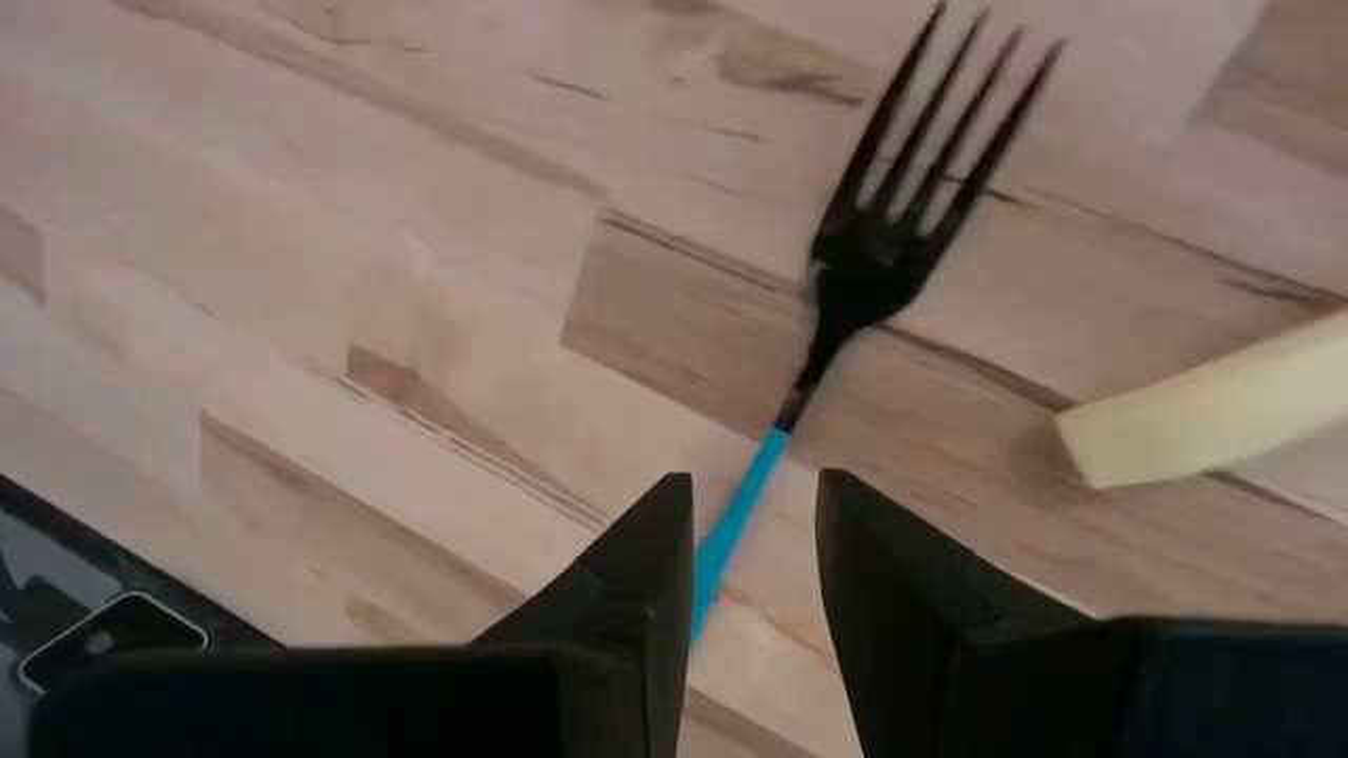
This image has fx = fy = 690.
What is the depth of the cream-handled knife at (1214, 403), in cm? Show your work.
Physical span ≈ 2.1 cm
Endpoints: (1200, 364), (1237, 465)
Apparent span = √((1237 - 1200)² + (465 - 364)²) = 108 px
Distance = focal length × physical span / apparent span = 690 × 2.1 / 108 = 13.4 cm
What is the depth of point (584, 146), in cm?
16.0
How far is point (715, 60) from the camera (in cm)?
14.4
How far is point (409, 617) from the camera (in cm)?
24.4
